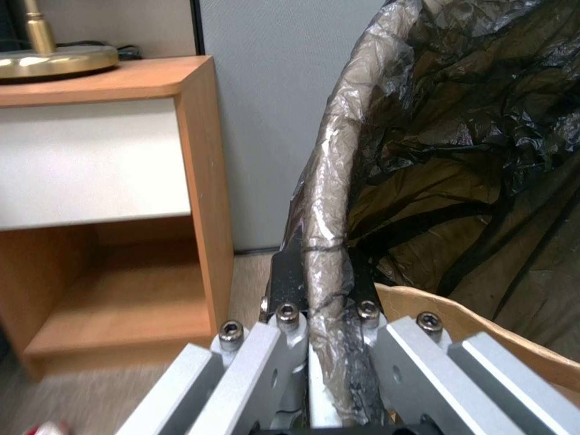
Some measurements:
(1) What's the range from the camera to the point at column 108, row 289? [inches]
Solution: 26.7
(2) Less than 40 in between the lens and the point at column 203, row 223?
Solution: Yes.
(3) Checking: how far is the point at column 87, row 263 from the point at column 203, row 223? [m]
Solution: 0.428
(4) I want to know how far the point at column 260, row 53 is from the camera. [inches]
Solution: 25.1
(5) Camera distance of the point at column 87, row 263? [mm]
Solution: 743
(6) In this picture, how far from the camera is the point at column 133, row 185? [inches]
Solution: 17.9
